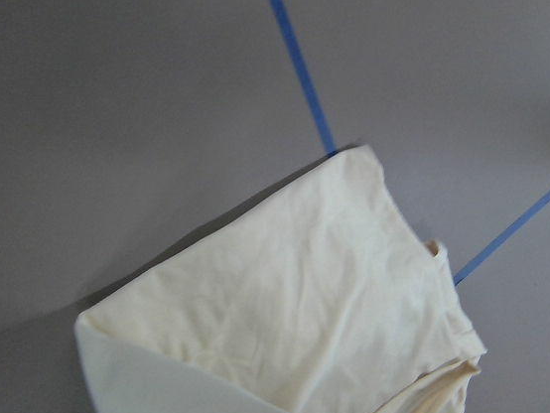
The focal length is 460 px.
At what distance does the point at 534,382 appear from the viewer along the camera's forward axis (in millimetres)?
490

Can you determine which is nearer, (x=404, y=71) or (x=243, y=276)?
(x=243, y=276)

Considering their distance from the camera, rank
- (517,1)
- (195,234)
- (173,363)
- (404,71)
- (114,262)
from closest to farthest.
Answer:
(173,363) < (114,262) < (195,234) < (404,71) < (517,1)

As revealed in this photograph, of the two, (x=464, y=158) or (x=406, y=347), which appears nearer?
(x=406, y=347)

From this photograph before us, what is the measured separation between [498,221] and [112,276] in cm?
36.6

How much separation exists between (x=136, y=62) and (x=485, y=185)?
1.101 feet

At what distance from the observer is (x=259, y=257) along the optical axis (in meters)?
0.321

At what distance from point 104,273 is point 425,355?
0.928 feet

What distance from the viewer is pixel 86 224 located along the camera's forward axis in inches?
10.45

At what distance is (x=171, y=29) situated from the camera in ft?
0.949

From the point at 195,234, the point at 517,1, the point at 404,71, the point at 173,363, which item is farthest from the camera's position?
the point at 517,1

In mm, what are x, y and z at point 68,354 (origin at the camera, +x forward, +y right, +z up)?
(261, -117, -84)

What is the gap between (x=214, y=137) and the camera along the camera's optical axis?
305mm

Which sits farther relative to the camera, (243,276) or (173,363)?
(243,276)

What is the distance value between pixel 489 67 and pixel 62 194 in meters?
0.394

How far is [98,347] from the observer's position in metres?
0.256

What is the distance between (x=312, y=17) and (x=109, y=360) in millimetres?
268

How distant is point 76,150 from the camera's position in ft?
0.861

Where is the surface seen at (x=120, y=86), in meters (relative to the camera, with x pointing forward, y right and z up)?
(0.274, -0.091, 0.071)

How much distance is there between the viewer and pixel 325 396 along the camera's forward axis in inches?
13.68

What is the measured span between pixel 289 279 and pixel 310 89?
140 millimetres

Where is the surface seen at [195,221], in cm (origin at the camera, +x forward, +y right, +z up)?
(29.8, -5.2, -1.0)

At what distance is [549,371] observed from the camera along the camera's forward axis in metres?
0.504
